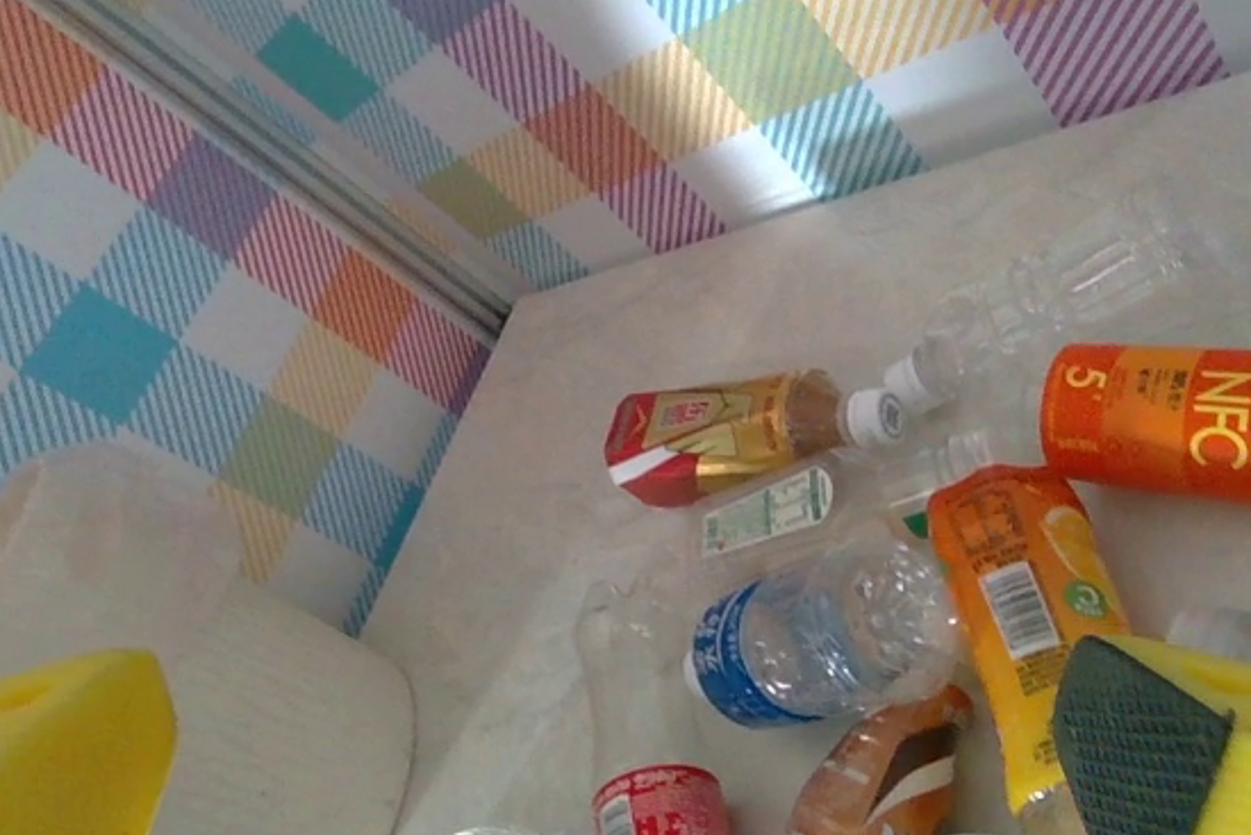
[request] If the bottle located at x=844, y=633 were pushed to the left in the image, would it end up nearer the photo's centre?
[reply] yes
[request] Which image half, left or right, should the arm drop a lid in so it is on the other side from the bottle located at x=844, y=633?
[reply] left
